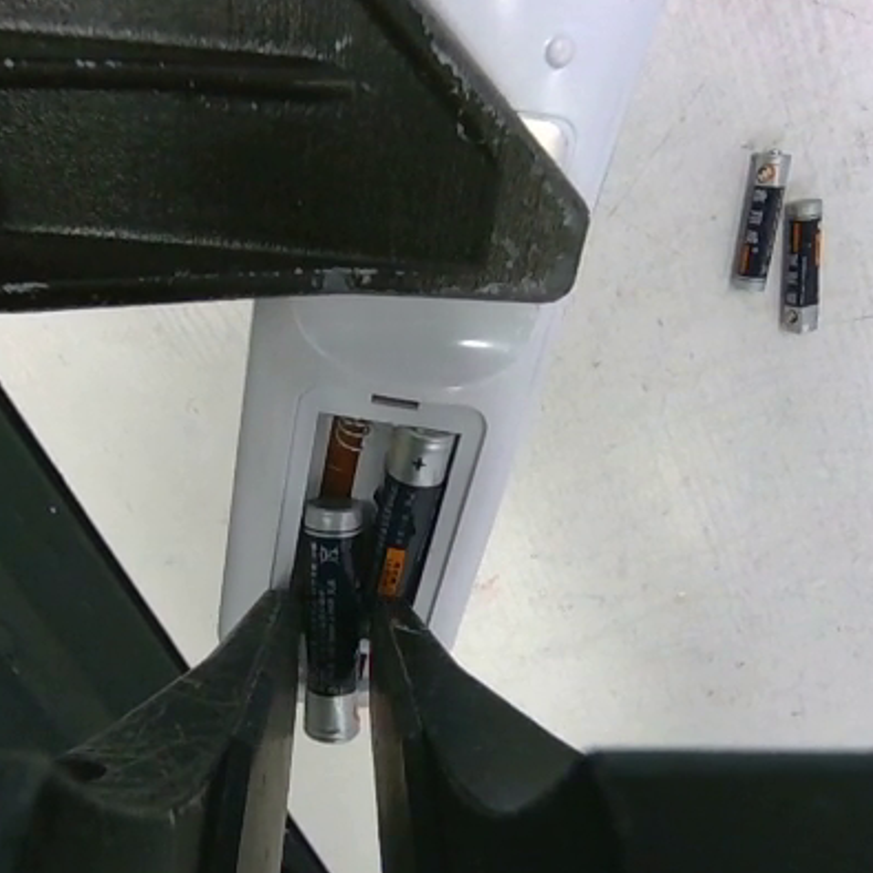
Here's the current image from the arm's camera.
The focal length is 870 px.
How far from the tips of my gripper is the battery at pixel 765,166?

It's 0.215 metres.

